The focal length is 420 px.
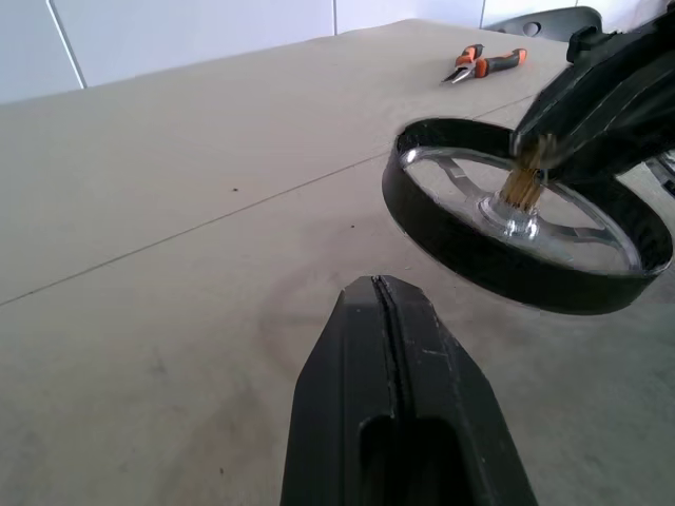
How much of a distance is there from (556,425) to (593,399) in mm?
20

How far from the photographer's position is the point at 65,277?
22.1cm

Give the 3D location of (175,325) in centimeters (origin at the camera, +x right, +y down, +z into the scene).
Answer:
(-7.4, 3.4, 19.0)

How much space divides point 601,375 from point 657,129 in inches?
3.80

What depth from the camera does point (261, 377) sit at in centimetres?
16.6

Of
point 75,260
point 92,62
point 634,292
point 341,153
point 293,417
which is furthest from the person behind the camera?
point 92,62

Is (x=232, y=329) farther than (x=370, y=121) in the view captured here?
No

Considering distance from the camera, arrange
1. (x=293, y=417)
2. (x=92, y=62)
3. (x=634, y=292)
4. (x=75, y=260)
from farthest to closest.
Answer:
1. (x=92, y=62)
2. (x=75, y=260)
3. (x=634, y=292)
4. (x=293, y=417)

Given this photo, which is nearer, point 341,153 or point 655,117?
point 655,117

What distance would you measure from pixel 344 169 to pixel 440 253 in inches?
7.93

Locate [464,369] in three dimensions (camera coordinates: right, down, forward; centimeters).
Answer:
(2.1, 1.9, 6.6)

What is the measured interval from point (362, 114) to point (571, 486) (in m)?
0.333

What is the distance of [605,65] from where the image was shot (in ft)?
0.375

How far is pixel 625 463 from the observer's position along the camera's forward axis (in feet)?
0.438

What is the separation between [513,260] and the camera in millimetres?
93

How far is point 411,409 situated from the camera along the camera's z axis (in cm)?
6.0

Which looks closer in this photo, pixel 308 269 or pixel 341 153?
pixel 308 269

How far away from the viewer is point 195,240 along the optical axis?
0.241 meters

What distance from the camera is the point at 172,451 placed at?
14.3 cm

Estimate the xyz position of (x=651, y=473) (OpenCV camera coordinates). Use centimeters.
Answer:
(10.1, 7.1, 13.1)

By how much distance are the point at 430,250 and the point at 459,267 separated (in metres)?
0.017

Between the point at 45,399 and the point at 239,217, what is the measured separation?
136mm

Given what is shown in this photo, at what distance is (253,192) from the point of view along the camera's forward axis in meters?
0.282
